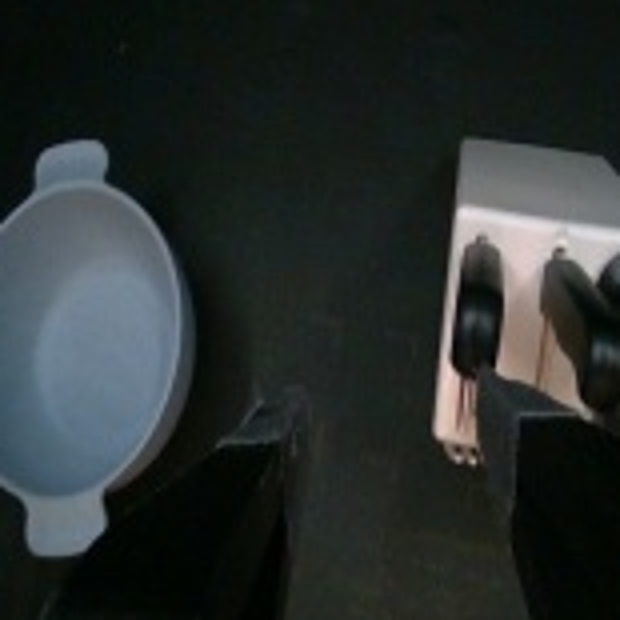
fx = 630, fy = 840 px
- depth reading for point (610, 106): 13 inches
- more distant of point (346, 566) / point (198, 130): point (198, 130)
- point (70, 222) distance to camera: 14 inches
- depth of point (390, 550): 12 inches
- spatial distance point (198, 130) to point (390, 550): 8 inches
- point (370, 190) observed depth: 14 inches
